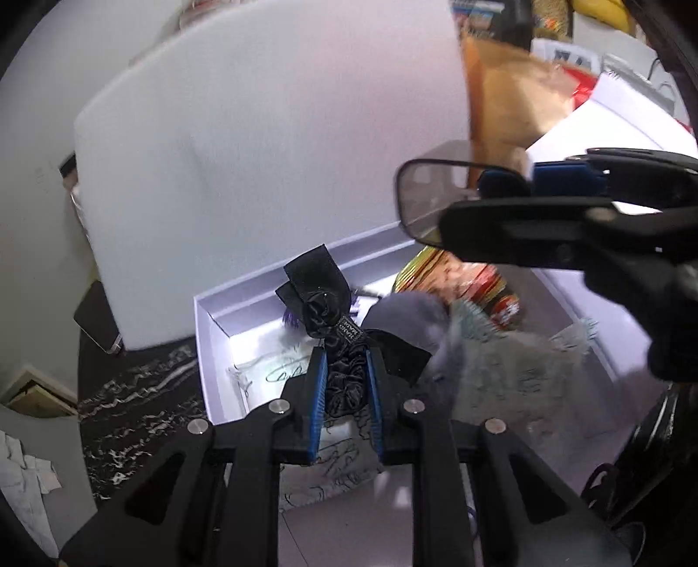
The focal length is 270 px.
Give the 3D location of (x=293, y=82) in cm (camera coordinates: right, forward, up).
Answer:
(-3.2, 12.7, 12.0)

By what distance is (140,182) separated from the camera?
142 millimetres

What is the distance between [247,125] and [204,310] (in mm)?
120

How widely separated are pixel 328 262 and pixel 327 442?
0.300 ft

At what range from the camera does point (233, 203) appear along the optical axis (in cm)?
15.7

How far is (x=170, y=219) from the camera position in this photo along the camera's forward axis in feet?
0.509

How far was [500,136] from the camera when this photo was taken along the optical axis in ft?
0.643

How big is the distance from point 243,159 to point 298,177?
1.48 inches

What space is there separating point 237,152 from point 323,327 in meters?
0.118

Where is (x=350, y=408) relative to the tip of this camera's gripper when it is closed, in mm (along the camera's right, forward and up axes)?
(2, -20, -22)

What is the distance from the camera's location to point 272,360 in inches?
5.70

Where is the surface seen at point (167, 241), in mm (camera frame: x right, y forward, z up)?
(-128, 161, 29)

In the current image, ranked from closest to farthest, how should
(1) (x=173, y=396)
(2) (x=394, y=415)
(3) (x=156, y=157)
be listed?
(2) (x=394, y=415) → (3) (x=156, y=157) → (1) (x=173, y=396)

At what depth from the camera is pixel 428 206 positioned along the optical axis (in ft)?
0.250

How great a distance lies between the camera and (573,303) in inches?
4.99

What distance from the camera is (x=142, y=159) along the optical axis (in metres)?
0.135

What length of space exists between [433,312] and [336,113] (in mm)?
129

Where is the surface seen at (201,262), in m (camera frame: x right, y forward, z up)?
(-0.102, 0.170, 0.013)

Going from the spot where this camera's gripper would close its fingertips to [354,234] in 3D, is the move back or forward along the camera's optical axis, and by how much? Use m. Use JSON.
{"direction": "forward", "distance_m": 0.049}

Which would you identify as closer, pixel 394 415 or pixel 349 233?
pixel 394 415

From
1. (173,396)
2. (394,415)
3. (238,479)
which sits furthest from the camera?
(173,396)

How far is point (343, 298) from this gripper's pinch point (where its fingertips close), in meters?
0.027

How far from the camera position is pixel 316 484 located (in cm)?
10.6

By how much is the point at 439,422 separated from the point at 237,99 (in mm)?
190

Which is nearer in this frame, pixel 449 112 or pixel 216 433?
pixel 216 433

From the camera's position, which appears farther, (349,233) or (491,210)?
(349,233)

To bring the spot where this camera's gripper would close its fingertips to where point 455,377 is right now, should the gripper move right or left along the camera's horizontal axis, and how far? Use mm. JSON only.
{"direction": "right", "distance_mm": 58}
